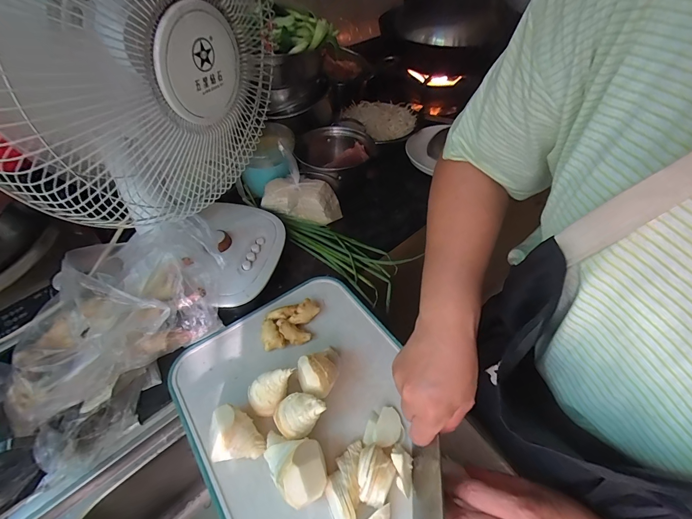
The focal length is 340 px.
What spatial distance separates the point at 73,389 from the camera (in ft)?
1.236

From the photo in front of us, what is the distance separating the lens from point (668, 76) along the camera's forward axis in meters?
0.163

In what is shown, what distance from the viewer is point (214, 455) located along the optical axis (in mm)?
354

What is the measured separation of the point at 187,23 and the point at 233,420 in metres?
0.366

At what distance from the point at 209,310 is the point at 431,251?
1.005 feet

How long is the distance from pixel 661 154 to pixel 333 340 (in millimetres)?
387

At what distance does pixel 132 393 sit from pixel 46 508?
0.415 ft

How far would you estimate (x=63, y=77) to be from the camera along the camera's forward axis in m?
0.278

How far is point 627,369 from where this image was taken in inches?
7.23

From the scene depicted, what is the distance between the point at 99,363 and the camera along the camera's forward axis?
390 mm

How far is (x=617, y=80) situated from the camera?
7.17 inches

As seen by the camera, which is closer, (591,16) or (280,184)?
(591,16)

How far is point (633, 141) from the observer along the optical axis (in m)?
0.176

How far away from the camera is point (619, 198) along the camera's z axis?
0.164 meters

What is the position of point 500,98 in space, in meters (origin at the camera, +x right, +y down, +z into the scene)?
(0.126, -0.131, 0.274)

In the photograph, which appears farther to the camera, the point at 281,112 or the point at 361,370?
the point at 281,112

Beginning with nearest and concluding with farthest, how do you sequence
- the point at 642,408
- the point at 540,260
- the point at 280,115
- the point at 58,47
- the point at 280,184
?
the point at 642,408, the point at 540,260, the point at 58,47, the point at 280,184, the point at 280,115

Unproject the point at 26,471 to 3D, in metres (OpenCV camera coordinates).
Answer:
(-0.353, 0.233, 0.371)

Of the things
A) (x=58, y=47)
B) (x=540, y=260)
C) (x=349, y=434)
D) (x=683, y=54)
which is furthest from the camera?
(x=349, y=434)

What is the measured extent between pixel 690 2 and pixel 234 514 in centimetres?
49.8

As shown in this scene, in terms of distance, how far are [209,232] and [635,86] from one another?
0.458 m

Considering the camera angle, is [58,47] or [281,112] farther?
[281,112]

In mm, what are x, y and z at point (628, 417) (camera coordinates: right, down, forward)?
(155, 87, 185)
